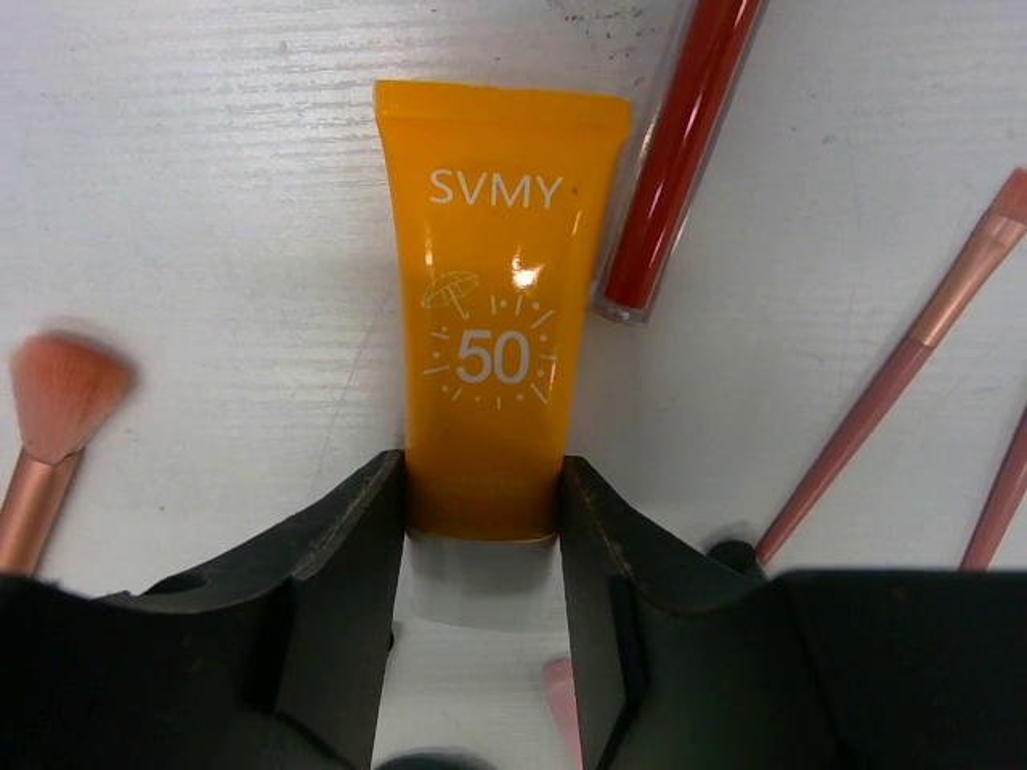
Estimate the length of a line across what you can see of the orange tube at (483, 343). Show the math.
Real span ≈ 9.0 cm
Opposite edges: (468, 540), (503, 89)
Span in pixels = sqrt((503 - 468)^2 + (540 - 89)^2) = 452 px
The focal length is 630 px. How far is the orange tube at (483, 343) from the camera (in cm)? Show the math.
Depth = focal length * real span / span in pixels = 630 * 9.0 / 452 = 12.5 cm
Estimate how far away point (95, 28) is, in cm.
11.6
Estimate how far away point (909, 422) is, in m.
0.148
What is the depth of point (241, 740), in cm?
6.3
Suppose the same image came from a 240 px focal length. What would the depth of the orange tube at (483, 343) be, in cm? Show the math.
Depth = focal length * real span / span in pixels = 240 * 9.0 / 452 = 4.8 cm
